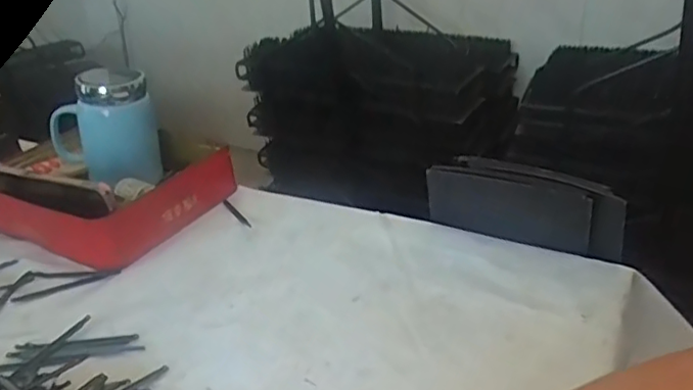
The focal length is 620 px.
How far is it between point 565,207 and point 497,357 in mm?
153

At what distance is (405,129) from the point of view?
4.357 feet

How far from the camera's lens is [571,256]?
56.3 cm

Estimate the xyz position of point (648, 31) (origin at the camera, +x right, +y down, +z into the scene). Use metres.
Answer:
(0.611, -0.332, 1.262)

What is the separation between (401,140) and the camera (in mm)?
1347

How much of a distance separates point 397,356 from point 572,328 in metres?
0.14

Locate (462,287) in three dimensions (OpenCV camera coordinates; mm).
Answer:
(101, 81, 543)

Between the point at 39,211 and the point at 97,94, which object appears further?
the point at 97,94

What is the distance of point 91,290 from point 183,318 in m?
0.10

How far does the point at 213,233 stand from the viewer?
0.63 metres

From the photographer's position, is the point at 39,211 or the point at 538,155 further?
the point at 538,155

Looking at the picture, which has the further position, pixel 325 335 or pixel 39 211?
pixel 39 211

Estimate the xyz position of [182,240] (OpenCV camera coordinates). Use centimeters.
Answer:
(-16.5, 4.6, 62.6)

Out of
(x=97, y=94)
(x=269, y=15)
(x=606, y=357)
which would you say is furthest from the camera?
(x=269, y=15)

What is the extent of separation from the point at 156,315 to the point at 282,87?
966mm

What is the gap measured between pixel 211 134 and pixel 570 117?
1247mm

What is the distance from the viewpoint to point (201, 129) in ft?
6.78

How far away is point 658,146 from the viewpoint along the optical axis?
1124 mm

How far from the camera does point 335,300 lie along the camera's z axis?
0.53m

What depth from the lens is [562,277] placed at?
53.8 cm

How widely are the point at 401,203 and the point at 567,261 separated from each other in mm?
892

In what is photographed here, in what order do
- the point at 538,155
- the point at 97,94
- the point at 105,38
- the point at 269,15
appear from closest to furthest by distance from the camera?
the point at 97,94 < the point at 538,155 < the point at 269,15 < the point at 105,38

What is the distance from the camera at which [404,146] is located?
1.35 metres
